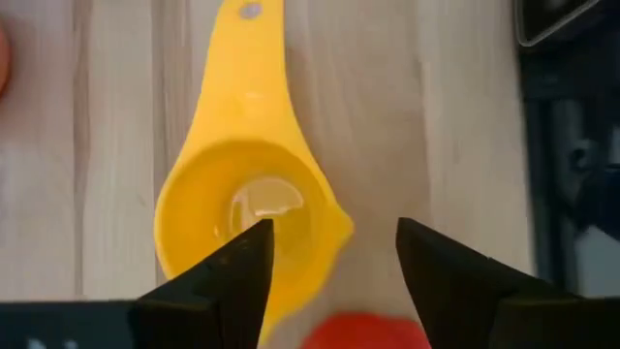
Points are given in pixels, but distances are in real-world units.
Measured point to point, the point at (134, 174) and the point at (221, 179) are 57 millimeters apart.
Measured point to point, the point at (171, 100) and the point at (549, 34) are 173 millimeters apart.
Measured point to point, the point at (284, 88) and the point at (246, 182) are 54 millimeters apart.
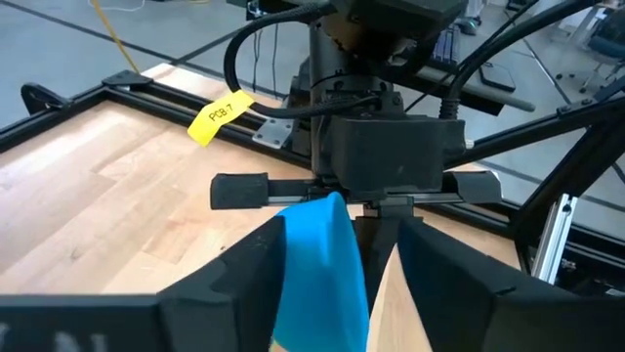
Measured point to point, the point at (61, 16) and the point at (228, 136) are 3333 millimeters apart.
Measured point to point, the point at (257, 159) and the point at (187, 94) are 204 millimeters apart.
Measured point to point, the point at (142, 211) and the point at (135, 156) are 111 millimeters apart.
